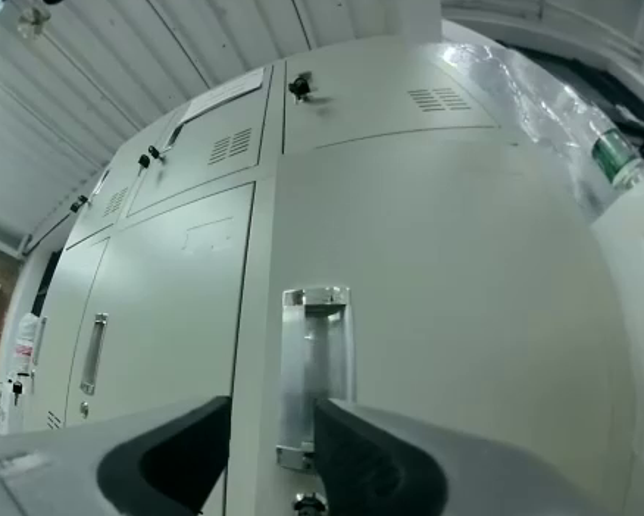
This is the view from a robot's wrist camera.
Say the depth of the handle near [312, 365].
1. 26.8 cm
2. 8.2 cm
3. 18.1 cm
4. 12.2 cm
4. 12.2 cm
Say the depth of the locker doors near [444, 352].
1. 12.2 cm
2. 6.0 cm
1. 12.2 cm
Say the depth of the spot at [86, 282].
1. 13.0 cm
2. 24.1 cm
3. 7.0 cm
2. 24.1 cm
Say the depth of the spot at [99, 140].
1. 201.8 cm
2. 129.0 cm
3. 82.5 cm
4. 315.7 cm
2. 129.0 cm
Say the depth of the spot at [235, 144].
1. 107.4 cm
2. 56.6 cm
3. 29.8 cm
3. 29.8 cm
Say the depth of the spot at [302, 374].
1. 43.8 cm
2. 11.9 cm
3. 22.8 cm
2. 11.9 cm
